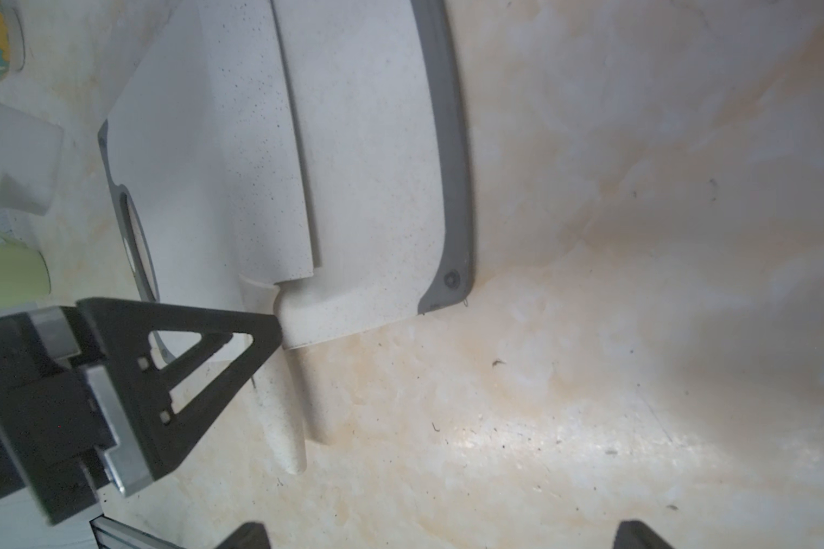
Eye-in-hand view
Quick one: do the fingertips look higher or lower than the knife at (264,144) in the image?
Lower.

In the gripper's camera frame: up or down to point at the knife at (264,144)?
Up.

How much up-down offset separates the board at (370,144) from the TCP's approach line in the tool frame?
3.0 in up.

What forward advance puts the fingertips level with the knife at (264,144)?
Roughly 6.5 in.

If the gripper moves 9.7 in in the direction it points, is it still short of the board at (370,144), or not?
No.

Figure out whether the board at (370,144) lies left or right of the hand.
Left.

